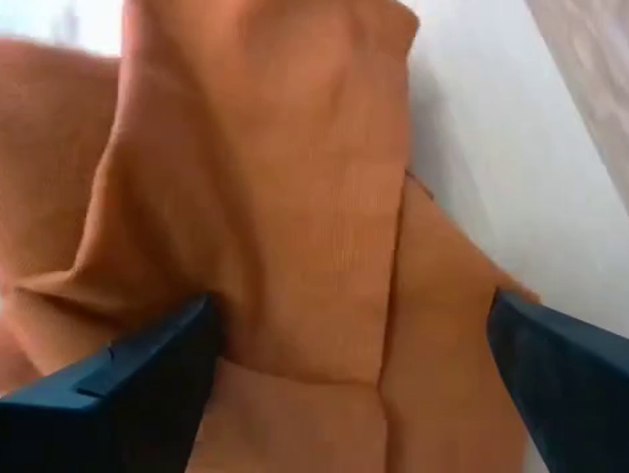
The tan towel at pixel (181, 169): lateral and vertical shift needed to align the TCP? Answer: Shift it 0.042 metres left and 0.036 metres up.
